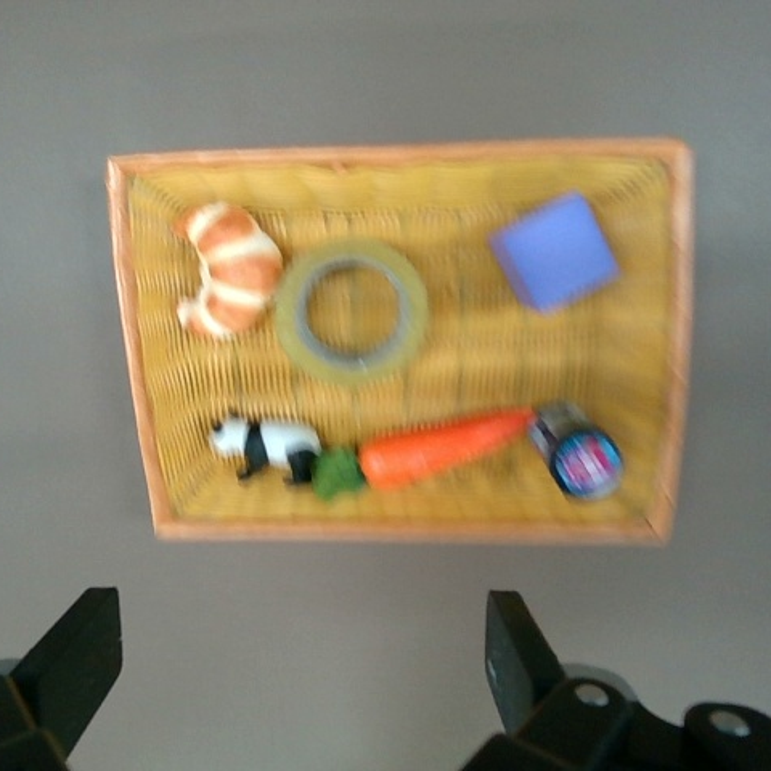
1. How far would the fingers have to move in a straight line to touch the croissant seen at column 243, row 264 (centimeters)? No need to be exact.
33
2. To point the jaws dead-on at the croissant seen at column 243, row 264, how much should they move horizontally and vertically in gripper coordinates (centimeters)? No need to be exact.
left: 6 / up: 13
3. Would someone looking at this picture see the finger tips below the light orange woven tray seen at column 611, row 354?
Yep
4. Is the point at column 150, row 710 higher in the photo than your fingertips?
Nope
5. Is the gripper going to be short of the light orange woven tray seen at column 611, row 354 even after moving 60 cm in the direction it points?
Nope
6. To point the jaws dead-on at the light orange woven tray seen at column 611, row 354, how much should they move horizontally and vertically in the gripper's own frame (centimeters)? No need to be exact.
right: 22 / up: 6
